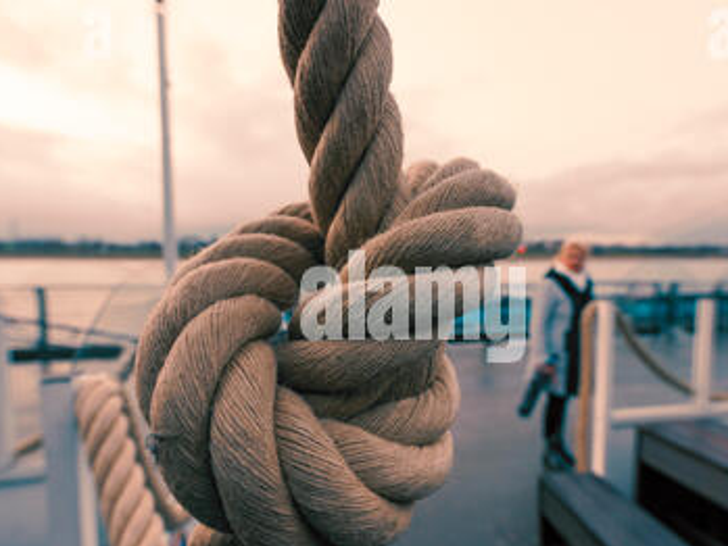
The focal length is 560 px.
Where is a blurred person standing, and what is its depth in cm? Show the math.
Position in the image: (560, 344)
Edge pixels: (551, 467), (566, 240)
Size in pixels = √((566 − 551)² + (467 − 240)²) = 227 px
Physical size ≈ 164.5 cm
Distance = focal length × physical size / size in pixels = 560 × 164.5 / 227 = 405.8 cm
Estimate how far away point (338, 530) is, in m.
1.139
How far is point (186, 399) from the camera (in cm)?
110.7
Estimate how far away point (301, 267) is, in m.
1.247
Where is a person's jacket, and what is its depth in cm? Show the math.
Position in the image: (553, 330)
Edge pixels: (551, 390), (555, 267)
Size in pixels = √((555 − 551)² + (390 − 267)²) = 123 px
Physical size ≈ 88.8 cm
Distance = focal length × physical size / size in pixels = 560 × 88.8 / 123 = 404.3 cm
